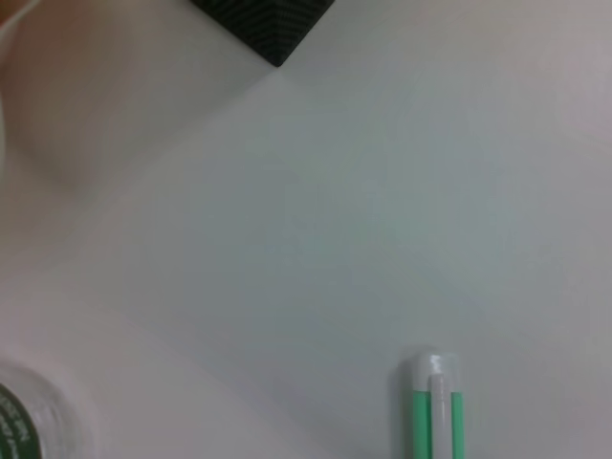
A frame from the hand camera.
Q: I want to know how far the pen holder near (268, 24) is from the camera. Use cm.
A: Looks like 18.7 cm.
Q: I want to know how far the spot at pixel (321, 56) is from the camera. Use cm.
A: Looks like 21.8 cm.
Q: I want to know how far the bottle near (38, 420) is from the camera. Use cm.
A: Looks like 17.8 cm.
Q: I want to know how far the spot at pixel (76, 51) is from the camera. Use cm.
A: Looks like 21.9 cm.
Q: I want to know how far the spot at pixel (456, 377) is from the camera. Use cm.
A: Looks like 19.8 cm.
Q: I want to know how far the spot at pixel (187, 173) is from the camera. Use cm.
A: Looks like 21.1 cm.
